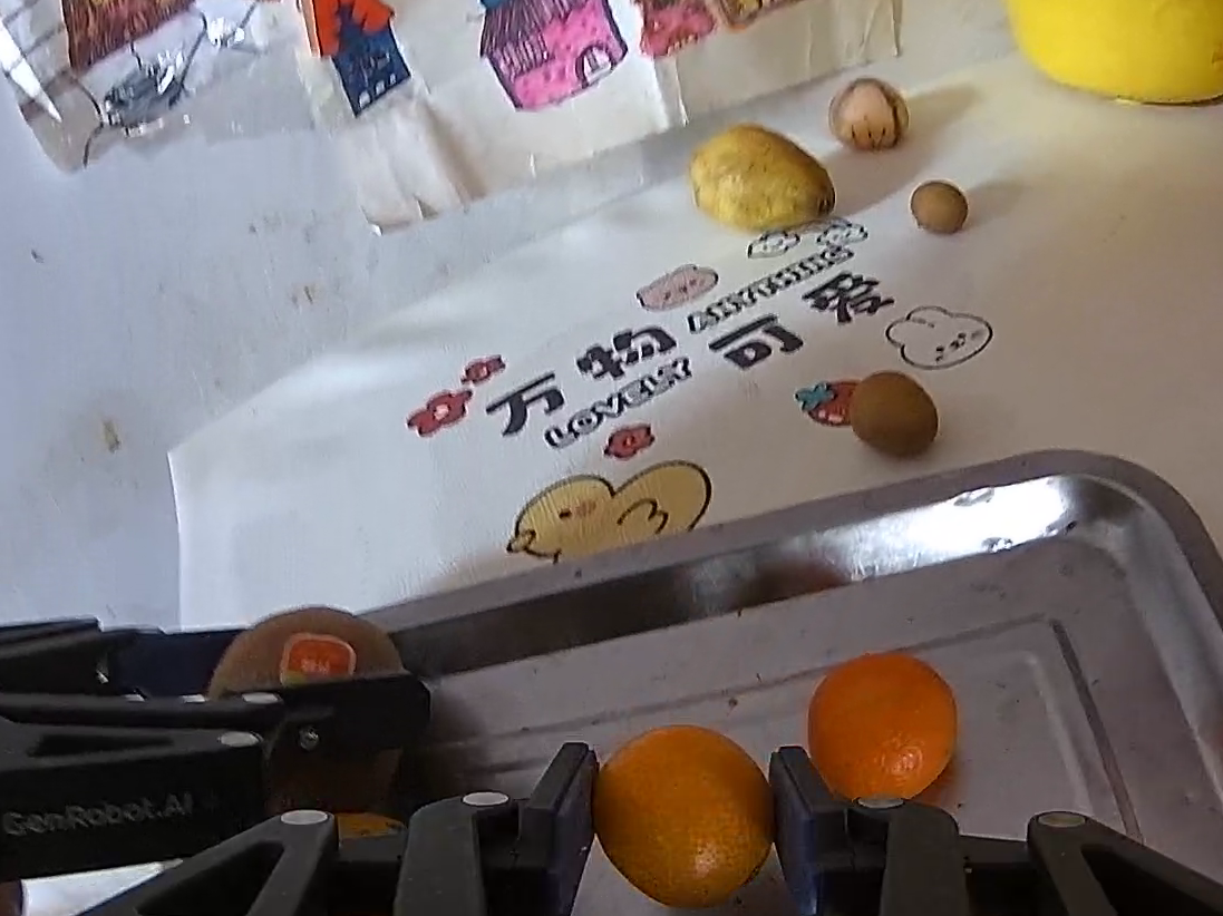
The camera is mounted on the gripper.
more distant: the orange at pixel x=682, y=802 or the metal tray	metal tray
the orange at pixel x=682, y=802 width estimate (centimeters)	2.8
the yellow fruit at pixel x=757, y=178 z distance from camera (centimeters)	36.4
